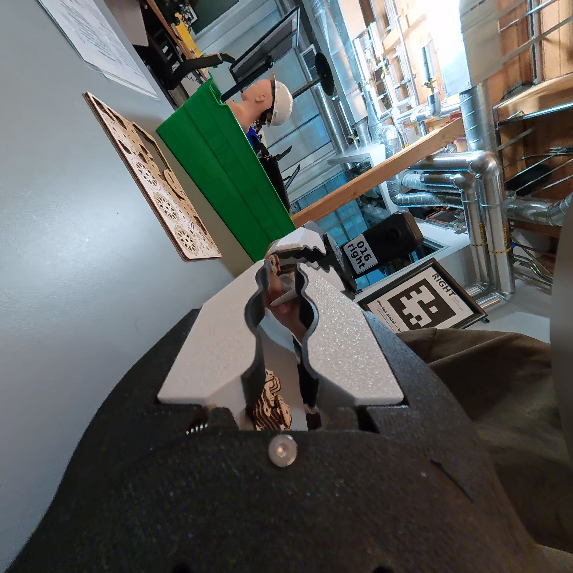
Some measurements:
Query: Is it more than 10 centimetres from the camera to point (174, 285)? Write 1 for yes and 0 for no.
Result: 1
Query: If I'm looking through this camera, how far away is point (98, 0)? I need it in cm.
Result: Depth: 39.0 centimetres.
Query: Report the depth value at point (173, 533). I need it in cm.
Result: Around 4.0 centimetres.
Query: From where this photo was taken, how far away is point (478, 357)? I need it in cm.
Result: Somewhere near 33.6 centimetres.
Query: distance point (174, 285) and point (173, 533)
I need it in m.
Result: It comes to 0.167 metres.
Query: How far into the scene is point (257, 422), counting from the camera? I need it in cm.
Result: 18.6 centimetres from the camera.
